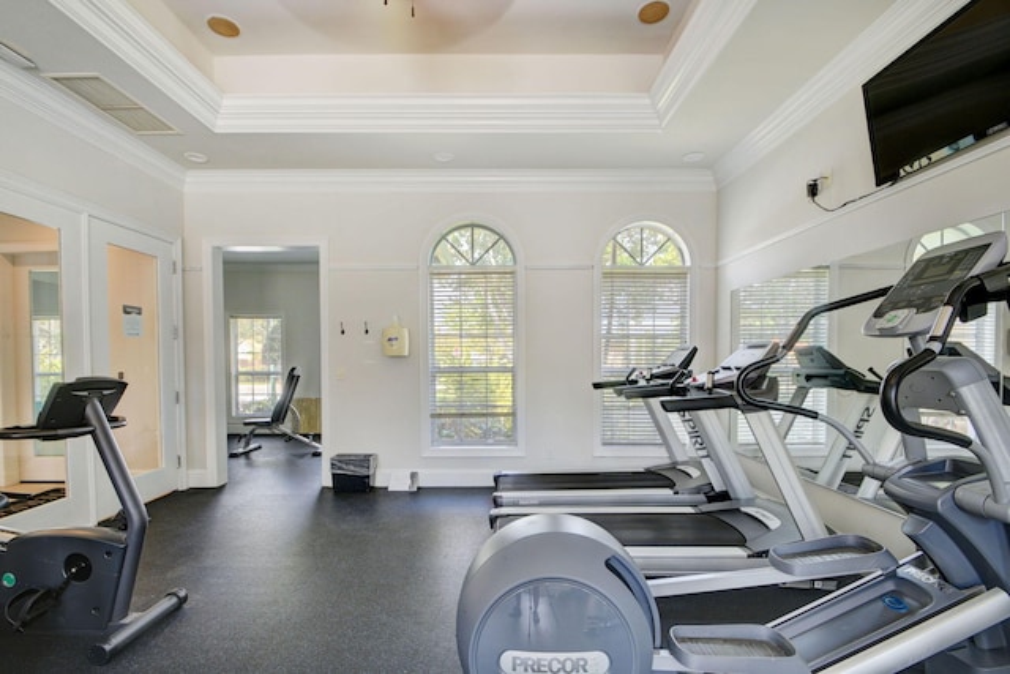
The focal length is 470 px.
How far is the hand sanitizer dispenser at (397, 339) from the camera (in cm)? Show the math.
Edges: (396, 316), (396, 357)
Actual size ≈ 37.8 cm
Size in pixels = 357 - 316 = 41 px
Distance = focal length · actual size / size in pixels = 470 · 37.8 / 41 = 433.3 cm
